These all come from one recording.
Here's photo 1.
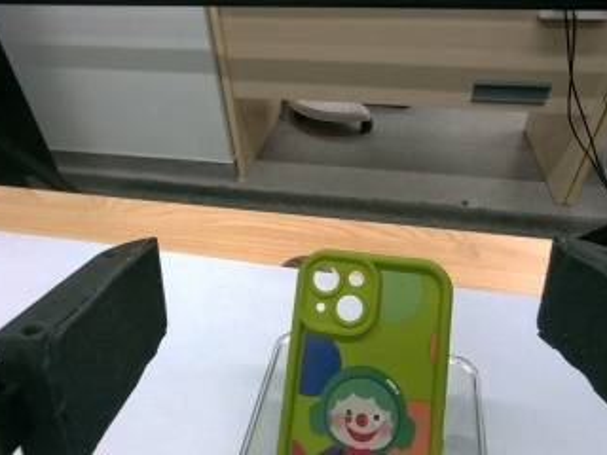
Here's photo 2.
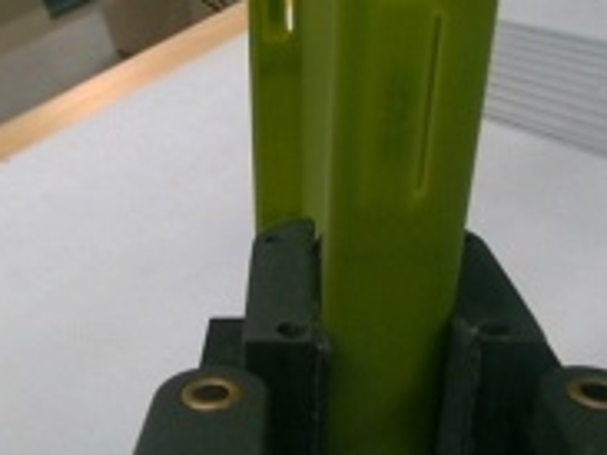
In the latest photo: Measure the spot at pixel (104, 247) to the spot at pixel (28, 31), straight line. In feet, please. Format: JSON {"value_ft": 4.2}
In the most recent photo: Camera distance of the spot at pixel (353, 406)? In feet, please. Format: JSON {"value_ft": 0.3}
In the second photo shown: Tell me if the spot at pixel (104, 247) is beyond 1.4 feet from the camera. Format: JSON {"value": false}
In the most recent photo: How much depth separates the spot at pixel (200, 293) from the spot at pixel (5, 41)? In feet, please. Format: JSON {"value_ft": 3.7}
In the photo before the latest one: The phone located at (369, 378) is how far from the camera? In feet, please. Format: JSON {"value_ft": 0.6}
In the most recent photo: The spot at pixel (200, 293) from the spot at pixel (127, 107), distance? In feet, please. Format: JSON {"value_ft": 0.6}
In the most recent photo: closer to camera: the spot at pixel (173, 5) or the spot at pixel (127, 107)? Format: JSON {"value": "spot at pixel (127, 107)"}
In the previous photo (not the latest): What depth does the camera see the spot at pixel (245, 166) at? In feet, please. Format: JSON {"value_ft": 5.3}
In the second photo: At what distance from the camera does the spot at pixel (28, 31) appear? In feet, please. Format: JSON {"value_ft": 4.7}
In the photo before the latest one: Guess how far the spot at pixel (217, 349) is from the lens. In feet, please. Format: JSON {"value_ft": 1.0}
